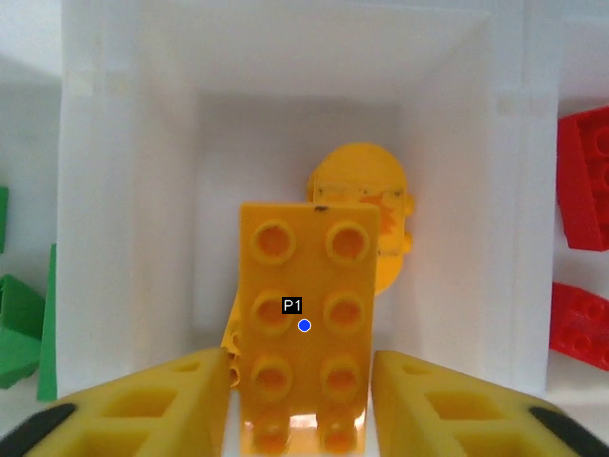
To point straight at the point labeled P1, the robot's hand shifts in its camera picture up.
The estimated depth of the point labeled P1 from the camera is 3 inches.
